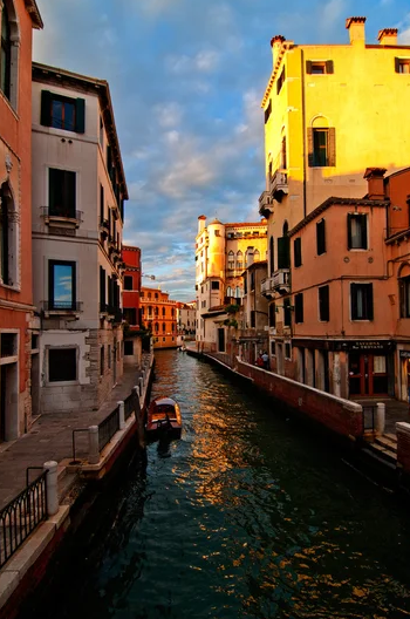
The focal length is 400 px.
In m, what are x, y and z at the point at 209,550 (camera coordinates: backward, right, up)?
(-7.54, 0.08, -4.69)

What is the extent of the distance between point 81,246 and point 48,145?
12.8 feet

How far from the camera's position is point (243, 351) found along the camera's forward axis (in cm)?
3836

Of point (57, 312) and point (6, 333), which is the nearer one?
point (6, 333)

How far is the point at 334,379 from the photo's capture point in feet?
54.9

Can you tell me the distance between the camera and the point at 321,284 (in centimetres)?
1795

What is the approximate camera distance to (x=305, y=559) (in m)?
7.10

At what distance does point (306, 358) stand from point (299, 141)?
40.7ft

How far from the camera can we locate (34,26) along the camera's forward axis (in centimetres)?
1397

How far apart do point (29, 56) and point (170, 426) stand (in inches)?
537

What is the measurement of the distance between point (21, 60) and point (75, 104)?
360 cm

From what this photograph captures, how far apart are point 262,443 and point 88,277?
940cm

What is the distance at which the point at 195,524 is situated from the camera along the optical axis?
28.2 feet

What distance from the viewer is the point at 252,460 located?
12.7 m

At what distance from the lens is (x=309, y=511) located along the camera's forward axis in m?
8.95

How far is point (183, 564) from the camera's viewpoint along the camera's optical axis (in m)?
7.10

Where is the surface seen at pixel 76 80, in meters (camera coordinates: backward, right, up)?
(-15.88, -4.99, 8.89)

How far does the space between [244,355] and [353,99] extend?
73.2 feet

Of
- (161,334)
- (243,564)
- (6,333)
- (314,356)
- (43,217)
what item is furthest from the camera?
(161,334)

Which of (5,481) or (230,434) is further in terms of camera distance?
(230,434)

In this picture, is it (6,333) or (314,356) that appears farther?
(314,356)

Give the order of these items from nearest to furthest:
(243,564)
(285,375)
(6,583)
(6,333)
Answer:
(6,583) → (243,564) → (6,333) → (285,375)

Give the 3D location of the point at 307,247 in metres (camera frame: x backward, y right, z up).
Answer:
(-19.76, 5.08, 3.02)
